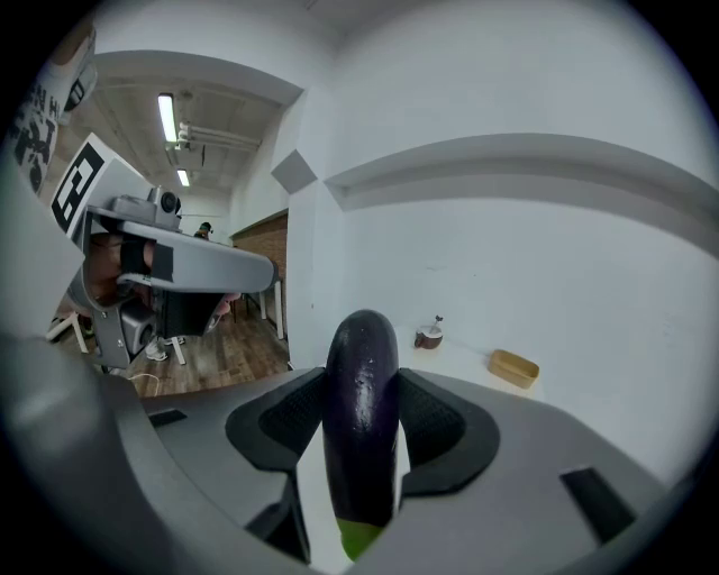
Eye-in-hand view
camera-nearest of the eggplant at (x=361, y=416) and the point at (x=253, y=204) ... The eggplant at (x=361, y=416).
camera depth of the point at (x=356, y=321) ... 0.11 meters.
the point at (x=322, y=337) depth value ... 1.10 meters.
Euclidean the point at (x=356, y=321)–the point at (x=371, y=191) ... 0.91 meters.
